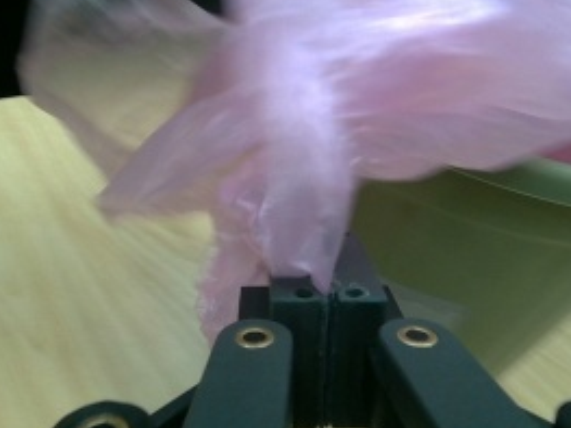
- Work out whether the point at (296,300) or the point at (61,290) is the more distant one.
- The point at (61,290).
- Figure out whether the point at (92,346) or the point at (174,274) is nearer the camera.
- The point at (92,346).
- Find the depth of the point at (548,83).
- 4.2 inches.
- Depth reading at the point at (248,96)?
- 3.9 inches.
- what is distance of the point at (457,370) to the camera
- 2.4 inches.
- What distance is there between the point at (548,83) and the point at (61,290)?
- 12.0 inches.
